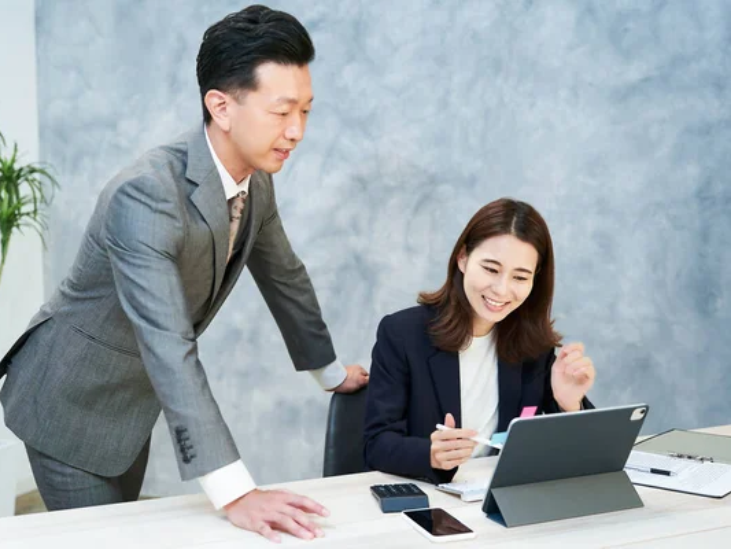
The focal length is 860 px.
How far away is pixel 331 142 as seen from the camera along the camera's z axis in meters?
3.64

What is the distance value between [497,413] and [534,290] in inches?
12.6

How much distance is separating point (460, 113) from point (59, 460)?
88.8 inches

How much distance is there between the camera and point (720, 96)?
3.34m

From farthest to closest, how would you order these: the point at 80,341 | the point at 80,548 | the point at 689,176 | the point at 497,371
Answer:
1. the point at 689,176
2. the point at 497,371
3. the point at 80,341
4. the point at 80,548

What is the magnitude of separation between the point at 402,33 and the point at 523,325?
1811mm

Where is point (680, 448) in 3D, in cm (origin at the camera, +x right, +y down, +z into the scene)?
(76, 42, 208)

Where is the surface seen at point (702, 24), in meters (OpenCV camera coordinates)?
(1.30, -0.96, 3.32)

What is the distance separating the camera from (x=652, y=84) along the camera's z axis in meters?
3.37

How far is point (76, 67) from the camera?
3.97m

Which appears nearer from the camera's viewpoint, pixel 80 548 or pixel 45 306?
pixel 80 548

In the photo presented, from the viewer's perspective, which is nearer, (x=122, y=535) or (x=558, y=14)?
(x=122, y=535)

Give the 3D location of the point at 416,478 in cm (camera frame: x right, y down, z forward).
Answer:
(11, 42, 179)

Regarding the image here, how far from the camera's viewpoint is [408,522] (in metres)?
1.50

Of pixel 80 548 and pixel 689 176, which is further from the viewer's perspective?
pixel 689 176

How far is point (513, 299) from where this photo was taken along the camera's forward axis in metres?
1.99

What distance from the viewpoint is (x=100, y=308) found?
1753mm

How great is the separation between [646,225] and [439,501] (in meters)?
2.14

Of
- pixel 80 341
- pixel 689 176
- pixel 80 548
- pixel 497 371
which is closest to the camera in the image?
pixel 80 548

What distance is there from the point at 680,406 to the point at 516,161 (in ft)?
3.91

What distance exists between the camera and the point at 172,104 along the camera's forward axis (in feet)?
12.6

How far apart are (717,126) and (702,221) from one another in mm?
370

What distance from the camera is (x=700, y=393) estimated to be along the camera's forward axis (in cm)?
346
